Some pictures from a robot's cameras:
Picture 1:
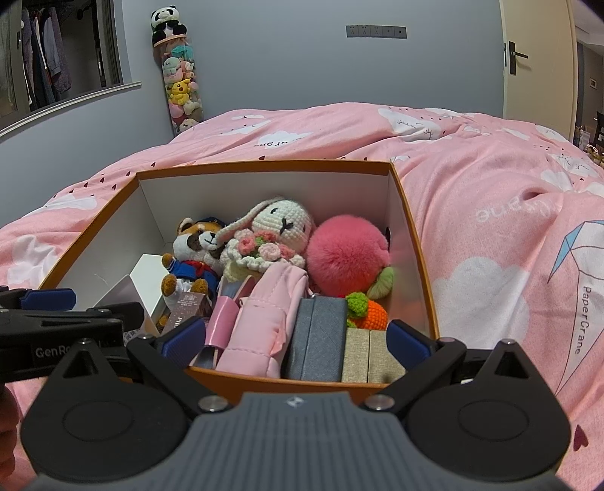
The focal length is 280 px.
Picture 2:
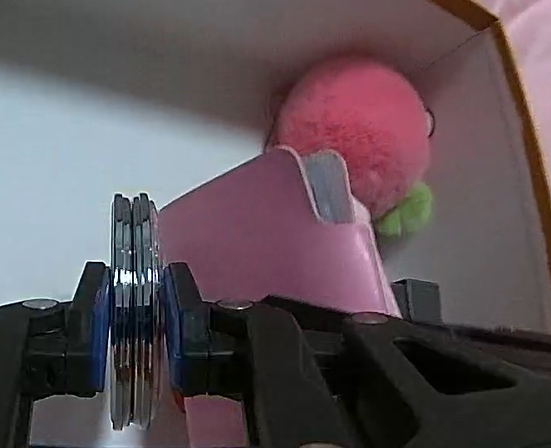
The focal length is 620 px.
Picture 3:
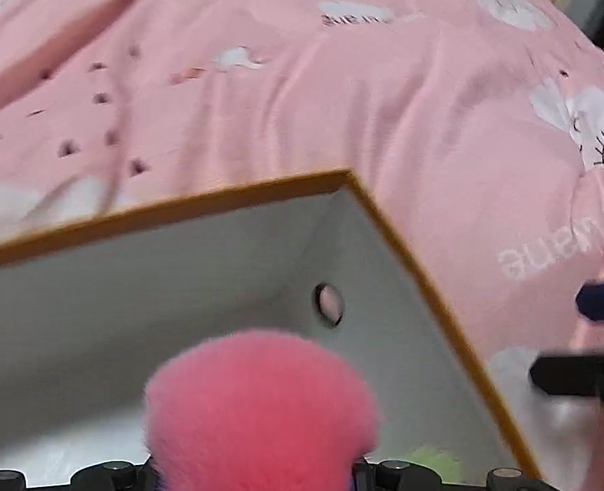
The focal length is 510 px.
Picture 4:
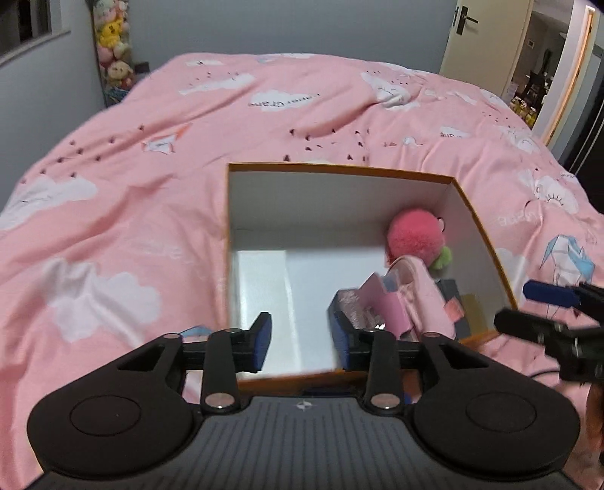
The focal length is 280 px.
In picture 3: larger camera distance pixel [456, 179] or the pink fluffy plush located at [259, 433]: pixel [456, 179]
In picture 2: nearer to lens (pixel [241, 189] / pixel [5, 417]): pixel [5, 417]
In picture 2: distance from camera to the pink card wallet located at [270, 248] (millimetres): 188
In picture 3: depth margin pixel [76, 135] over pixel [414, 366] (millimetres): 98
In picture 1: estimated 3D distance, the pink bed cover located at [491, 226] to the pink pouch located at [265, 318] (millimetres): 199
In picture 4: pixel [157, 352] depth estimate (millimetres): 85
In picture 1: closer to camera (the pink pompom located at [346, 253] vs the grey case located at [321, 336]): grey case
